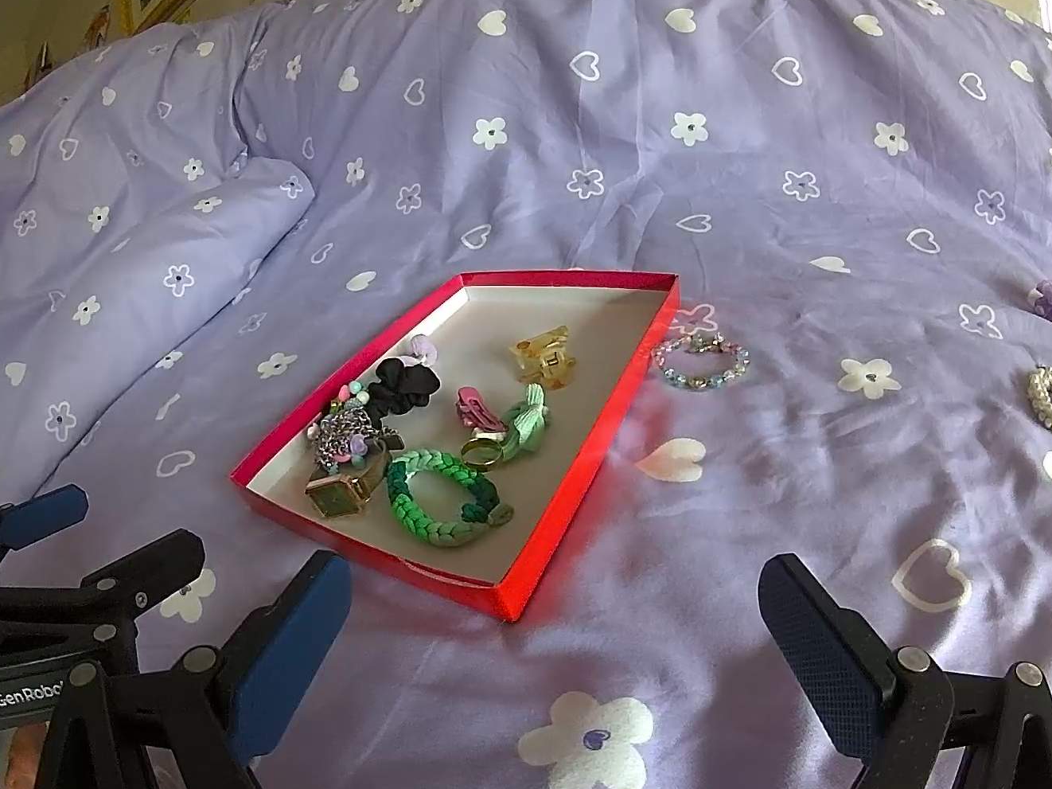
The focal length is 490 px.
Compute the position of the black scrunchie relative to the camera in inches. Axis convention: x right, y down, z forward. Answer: -3.7, -0.7, 11.8
